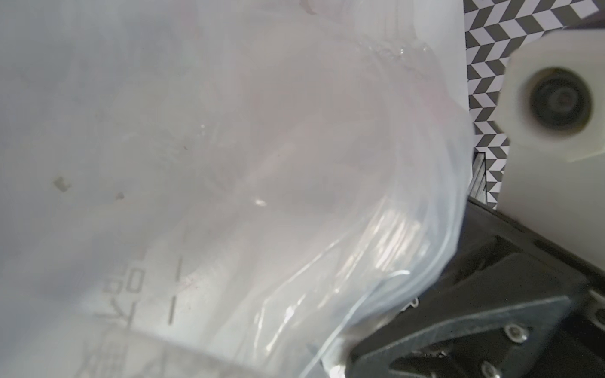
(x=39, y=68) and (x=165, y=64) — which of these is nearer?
(x=39, y=68)

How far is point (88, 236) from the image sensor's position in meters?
0.10

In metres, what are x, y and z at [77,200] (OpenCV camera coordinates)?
(-0.082, 0.004, 0.098)

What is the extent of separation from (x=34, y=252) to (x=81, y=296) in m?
0.02

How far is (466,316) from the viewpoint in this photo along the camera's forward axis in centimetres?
10.4

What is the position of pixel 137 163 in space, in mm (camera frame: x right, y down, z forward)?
(-68, -10, 113)

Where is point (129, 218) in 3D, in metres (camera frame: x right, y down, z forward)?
(-0.070, 0.011, 0.111)

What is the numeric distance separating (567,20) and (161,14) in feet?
1.74

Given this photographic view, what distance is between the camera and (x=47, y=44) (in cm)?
8.6

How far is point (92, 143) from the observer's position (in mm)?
100

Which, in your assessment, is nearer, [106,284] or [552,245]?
[106,284]

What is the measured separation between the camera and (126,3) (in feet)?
0.34

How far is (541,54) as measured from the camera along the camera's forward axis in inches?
3.81

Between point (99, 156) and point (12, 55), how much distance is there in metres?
0.04

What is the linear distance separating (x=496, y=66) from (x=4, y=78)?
58.5 centimetres

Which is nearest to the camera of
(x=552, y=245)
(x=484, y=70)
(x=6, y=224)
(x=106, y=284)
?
(x=6, y=224)

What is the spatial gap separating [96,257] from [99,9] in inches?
3.38

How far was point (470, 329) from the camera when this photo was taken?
0.347 ft

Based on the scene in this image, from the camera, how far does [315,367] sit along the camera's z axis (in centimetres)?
8.2

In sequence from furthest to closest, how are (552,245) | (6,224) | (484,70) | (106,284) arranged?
(484,70) → (552,245) → (106,284) → (6,224)

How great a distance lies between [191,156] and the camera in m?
0.13

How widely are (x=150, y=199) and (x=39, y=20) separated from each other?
2.63 inches
